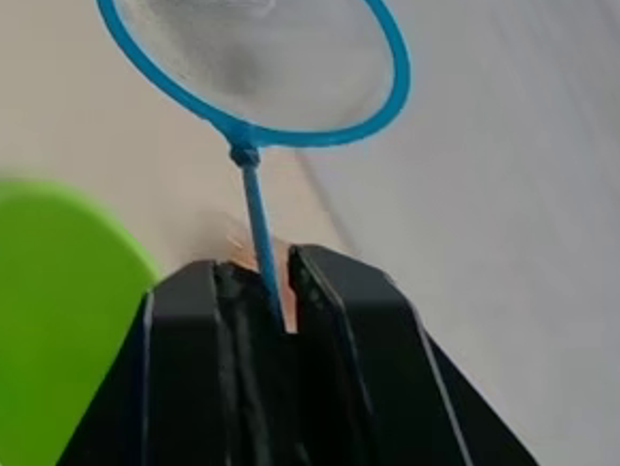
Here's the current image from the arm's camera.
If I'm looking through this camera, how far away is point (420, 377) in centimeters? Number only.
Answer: 6.9
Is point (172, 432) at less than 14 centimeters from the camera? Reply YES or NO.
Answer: YES.
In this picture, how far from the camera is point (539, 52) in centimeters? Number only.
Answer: 55.5
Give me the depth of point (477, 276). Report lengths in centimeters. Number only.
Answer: 63.0
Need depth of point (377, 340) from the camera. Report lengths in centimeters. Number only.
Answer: 7.1
